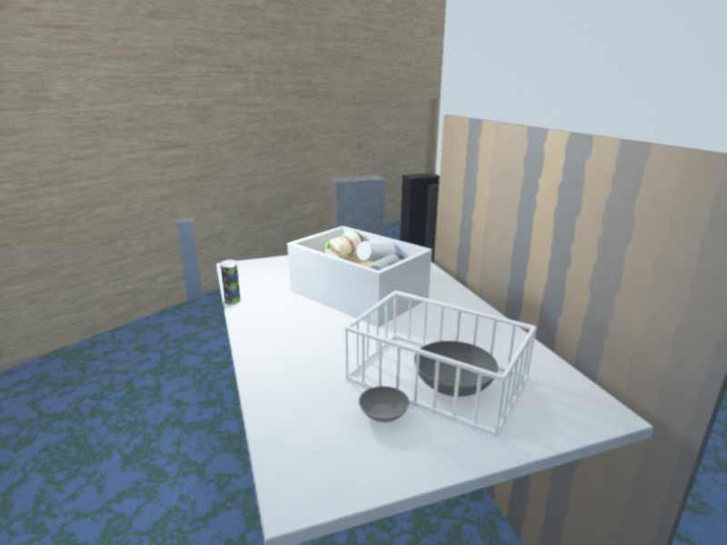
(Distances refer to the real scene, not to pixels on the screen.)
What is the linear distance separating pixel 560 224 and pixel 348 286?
64.3cm

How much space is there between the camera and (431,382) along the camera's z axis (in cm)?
103.3

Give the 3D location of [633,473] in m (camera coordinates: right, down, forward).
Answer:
(0.705, 0.525, 1.238)

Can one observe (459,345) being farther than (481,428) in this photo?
Yes

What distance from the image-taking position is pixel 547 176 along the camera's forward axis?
1.407 metres

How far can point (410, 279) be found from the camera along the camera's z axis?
1432mm

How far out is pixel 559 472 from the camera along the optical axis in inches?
59.89

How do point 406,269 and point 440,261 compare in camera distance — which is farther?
point 440,261

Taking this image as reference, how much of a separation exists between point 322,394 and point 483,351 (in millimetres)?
396

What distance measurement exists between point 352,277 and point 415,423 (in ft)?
1.682

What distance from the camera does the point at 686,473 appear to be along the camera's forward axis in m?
1.093

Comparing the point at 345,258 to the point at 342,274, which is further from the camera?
the point at 345,258

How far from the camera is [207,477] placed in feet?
6.697

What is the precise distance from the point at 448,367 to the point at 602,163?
65.1 cm

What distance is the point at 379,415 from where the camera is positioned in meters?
1.004

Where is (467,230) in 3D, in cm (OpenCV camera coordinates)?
(41.0, -16.6, 187.0)

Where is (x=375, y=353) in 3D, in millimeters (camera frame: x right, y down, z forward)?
(32, 209, 1222)

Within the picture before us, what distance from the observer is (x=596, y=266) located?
1.272 m

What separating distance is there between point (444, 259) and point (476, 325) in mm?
943

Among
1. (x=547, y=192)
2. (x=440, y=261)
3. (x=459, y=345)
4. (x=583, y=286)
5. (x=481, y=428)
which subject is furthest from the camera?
(x=440, y=261)

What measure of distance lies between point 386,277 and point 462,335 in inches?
10.46

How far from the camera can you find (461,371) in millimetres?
1151

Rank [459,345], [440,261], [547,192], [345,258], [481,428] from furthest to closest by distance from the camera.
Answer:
[440,261] → [345,258] → [547,192] → [459,345] → [481,428]
